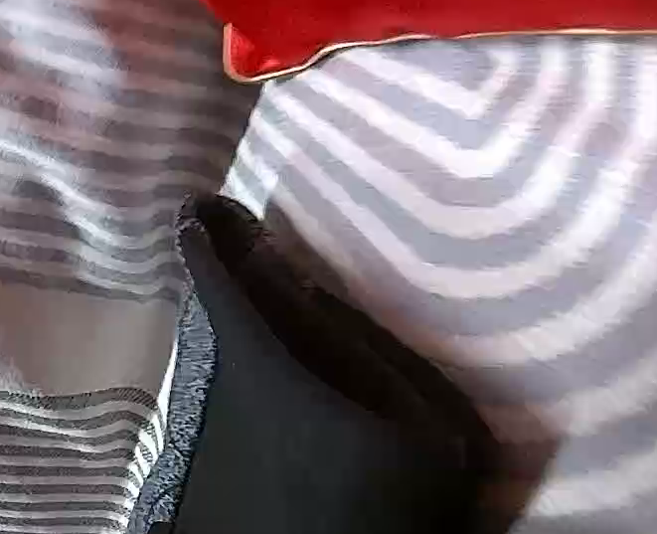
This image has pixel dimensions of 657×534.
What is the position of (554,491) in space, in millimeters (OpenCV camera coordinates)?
(41, 39, 100)

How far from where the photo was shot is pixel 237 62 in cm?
21.4

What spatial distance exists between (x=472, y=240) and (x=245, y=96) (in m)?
0.144

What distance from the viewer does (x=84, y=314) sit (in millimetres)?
264

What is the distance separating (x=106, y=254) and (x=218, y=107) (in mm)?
79

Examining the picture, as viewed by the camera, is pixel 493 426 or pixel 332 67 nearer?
pixel 493 426

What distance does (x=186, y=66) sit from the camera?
0.227 m

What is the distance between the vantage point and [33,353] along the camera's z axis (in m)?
0.258

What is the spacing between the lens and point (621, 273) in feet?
0.315

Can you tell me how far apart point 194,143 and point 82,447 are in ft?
0.540

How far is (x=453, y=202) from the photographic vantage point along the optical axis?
0.448 feet

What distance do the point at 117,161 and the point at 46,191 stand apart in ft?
0.108

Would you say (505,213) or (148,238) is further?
(148,238)

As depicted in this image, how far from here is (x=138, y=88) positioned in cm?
22.4

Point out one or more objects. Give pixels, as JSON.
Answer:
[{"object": "pants", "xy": [299, 500]}]

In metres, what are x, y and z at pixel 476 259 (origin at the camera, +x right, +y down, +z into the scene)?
(0.031, -0.002, 0.128)

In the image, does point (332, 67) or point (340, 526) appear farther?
point (332, 67)

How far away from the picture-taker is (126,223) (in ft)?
0.822
